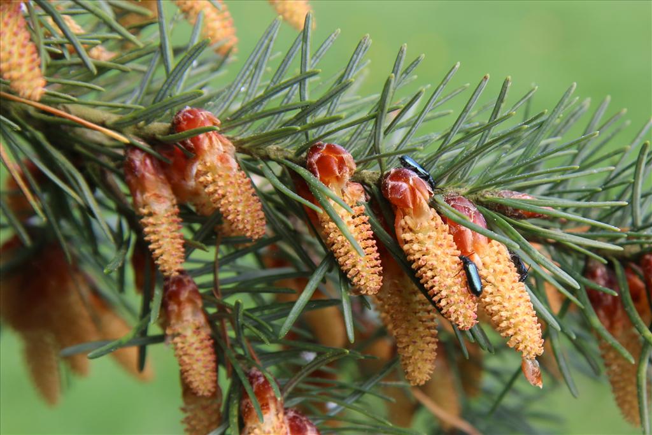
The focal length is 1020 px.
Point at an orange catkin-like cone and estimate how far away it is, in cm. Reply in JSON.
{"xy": [500, 289], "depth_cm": 12.7}
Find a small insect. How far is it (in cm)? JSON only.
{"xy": [472, 276], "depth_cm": 12.6}
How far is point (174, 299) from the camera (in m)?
0.146
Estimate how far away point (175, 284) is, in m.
0.147
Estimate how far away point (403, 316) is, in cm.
13.6
